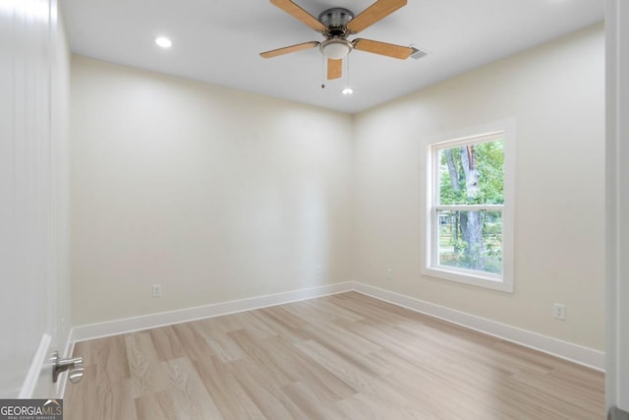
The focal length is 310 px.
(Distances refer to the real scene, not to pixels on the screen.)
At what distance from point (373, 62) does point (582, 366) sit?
3.30 meters

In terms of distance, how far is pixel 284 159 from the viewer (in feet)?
14.0

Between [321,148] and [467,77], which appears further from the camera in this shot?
[321,148]

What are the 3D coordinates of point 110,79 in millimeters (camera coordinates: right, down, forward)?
(-2079, -1333, 3150)

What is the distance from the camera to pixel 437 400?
2.08 m

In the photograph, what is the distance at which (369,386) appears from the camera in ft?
7.38

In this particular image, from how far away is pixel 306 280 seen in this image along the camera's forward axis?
446 cm

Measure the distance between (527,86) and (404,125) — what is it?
4.75 ft

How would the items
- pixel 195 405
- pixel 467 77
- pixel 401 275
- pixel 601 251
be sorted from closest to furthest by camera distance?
1. pixel 195 405
2. pixel 601 251
3. pixel 467 77
4. pixel 401 275

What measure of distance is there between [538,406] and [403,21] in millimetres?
2934

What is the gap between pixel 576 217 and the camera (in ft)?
8.57

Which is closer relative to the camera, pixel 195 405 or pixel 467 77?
pixel 195 405

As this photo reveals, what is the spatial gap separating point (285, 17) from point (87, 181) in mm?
2431

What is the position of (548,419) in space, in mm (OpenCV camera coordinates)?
(1431, 1278, 1887)

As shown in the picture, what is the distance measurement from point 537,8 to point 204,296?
4140mm

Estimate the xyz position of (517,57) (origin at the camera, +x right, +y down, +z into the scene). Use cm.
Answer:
(195, -146, 297)

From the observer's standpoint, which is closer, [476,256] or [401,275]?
[476,256]

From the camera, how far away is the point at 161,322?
3393mm

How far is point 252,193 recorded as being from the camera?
4020mm

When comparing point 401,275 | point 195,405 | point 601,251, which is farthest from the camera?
point 401,275

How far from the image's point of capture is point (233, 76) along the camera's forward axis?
3.51m

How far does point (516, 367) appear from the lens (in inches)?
99.0

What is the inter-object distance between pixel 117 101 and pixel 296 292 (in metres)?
3.12
